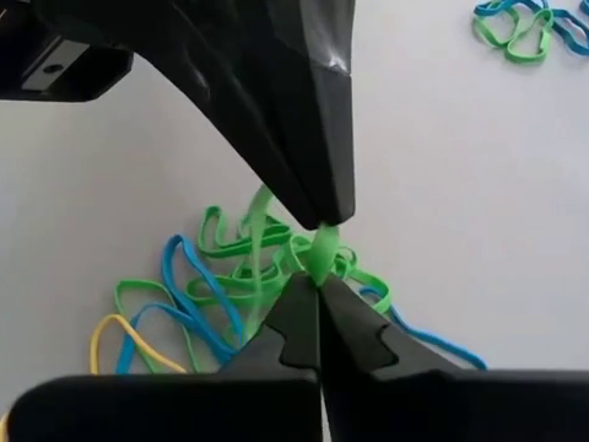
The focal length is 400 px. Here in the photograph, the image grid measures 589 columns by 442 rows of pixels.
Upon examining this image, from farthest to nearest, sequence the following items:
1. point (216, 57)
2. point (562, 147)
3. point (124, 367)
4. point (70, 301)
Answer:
point (562, 147)
point (70, 301)
point (124, 367)
point (216, 57)

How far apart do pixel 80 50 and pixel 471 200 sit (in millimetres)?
227

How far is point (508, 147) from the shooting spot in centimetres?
28.3

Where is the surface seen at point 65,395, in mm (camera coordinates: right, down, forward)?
(-20, 15, 33)

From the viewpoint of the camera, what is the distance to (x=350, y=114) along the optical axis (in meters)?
0.094

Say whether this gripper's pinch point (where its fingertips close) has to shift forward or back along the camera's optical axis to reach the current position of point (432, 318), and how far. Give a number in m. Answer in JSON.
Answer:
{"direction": "forward", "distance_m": 0.100}

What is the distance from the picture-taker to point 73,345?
20.3 centimetres

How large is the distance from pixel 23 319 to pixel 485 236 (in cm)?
26.7

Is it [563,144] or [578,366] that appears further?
[563,144]

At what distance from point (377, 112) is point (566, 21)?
222 millimetres

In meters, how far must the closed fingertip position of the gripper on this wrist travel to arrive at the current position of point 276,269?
0.107

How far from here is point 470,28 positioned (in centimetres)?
37.6

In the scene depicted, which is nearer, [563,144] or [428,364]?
[428,364]

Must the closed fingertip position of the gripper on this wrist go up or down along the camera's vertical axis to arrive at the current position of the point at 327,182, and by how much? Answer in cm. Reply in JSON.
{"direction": "up", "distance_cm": 2.7}

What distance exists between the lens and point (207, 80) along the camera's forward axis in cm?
8.9

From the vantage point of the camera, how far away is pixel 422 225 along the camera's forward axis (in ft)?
0.805

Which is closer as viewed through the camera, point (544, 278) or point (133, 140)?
point (544, 278)

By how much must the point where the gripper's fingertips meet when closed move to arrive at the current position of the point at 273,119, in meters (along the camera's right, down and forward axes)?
(-0.011, -0.041, -0.021)

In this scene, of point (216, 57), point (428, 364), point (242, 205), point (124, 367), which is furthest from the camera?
point (242, 205)

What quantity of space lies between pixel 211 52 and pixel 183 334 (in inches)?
6.26

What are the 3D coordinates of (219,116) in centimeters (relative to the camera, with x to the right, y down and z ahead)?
(-1.7, -2.4, 9.1)

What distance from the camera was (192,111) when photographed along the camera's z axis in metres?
0.315

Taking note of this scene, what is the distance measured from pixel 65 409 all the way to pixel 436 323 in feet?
0.658

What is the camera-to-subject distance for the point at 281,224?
0.792 feet

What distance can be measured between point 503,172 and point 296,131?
22.9 cm

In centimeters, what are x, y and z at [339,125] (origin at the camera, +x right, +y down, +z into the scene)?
(1.0, -2.1, 9.0)

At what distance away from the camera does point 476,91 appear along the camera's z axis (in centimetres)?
32.1
